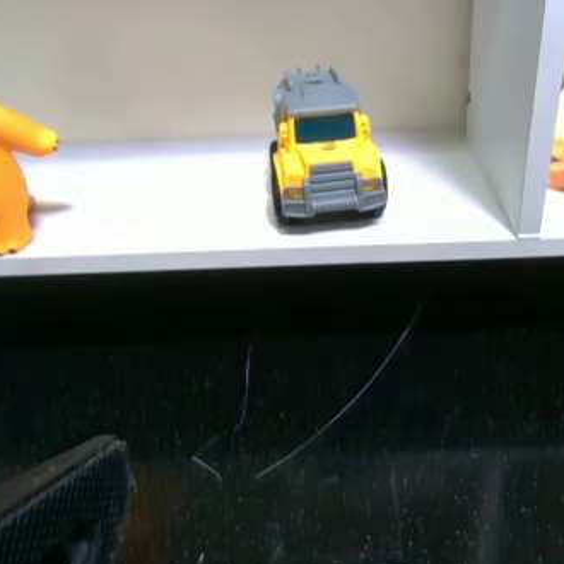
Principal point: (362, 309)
Find the yellow truck in the camera frame (x right, y down, z forward) and report its coordinates in m. Answer: -0.019, -0.076, 0.309
